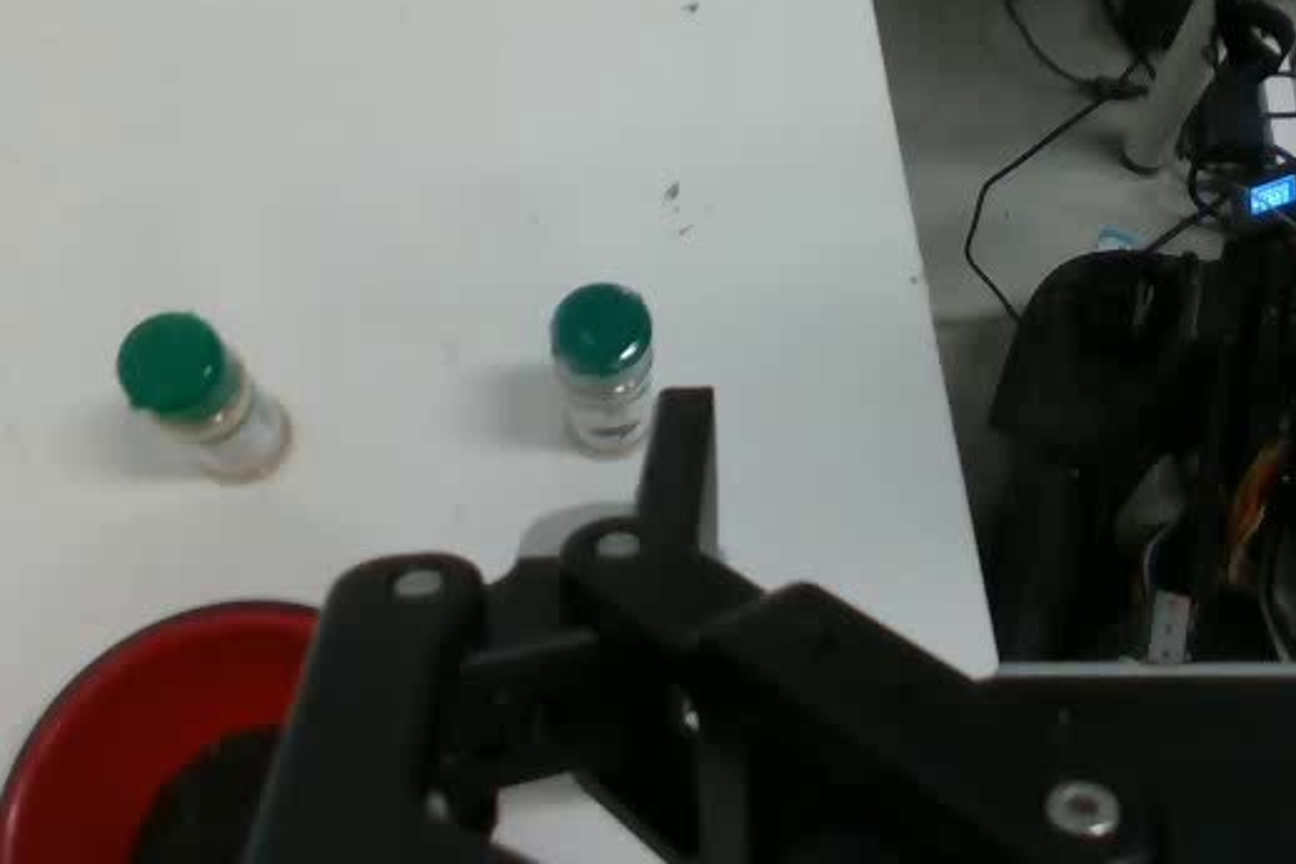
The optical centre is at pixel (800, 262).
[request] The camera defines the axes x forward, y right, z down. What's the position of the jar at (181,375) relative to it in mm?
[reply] 535, -218, 40
